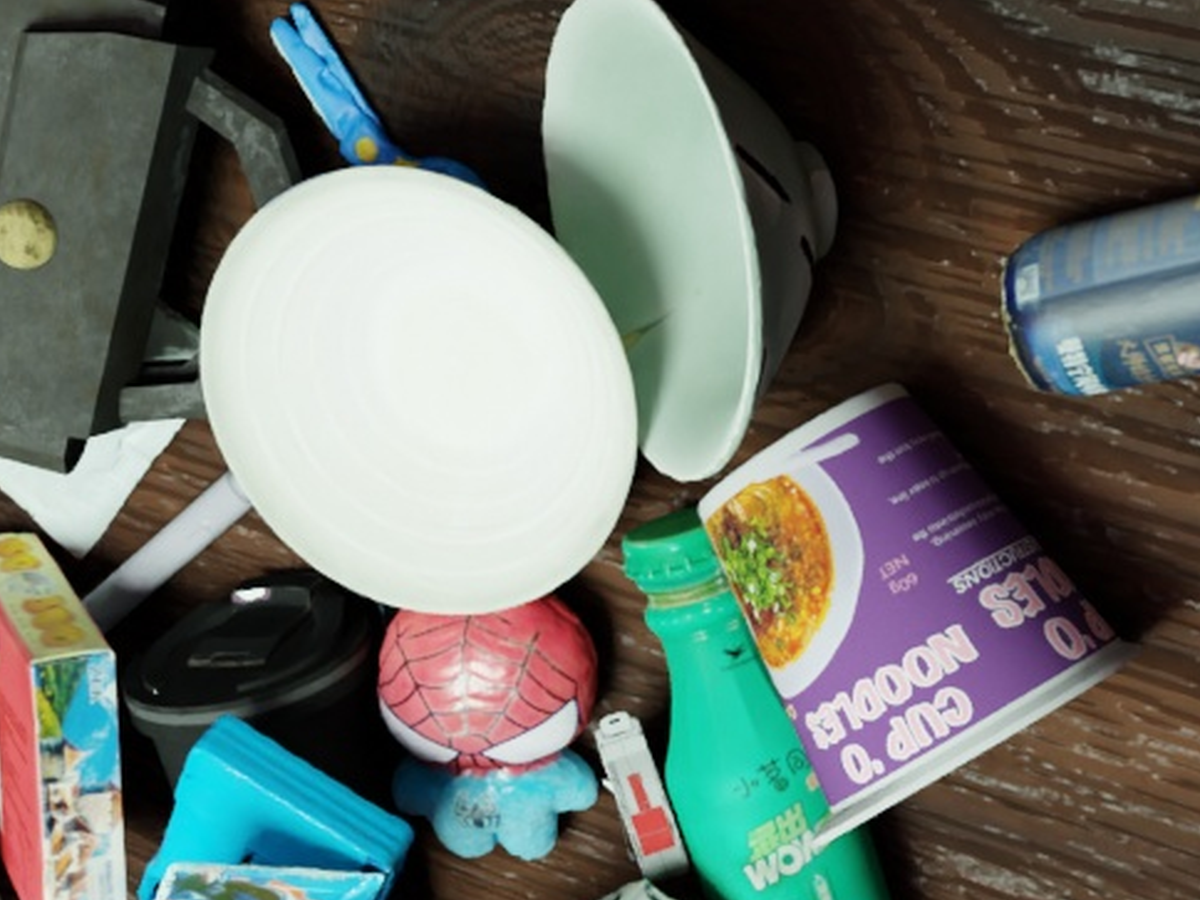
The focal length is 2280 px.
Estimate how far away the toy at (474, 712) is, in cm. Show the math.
Endpoints: (526, 603), (524, 860)
Real size ≈ 10.4 cm
Size in pixels = √((526 − 524)² + (860 − 603)²) = 257 px
Distance from the camera = focal length × real size / size in pixels = 2280 × 10.4 / 257 = 92.3 cm
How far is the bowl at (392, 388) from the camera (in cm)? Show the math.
Endpoints: (418, 168), (418, 611)
Real size ≈ 16.8 cm
Size in pixels = 611 − 168 = 443 px
Distance from the camera = focal length × real size / size in pixels = 2280 × 16.8 / 443 = 86.5 cm
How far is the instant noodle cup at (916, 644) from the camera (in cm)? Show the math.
Endpoints: (787, 433), (978, 756)
Real size ≈ 12.9 cm
Size in pixels = √((978 − 787)² + (756 − 433)²) = 375 px
Distance from the camera = focal length × real size / size in pixels = 2280 × 12.9 / 375 = 78.4 cm
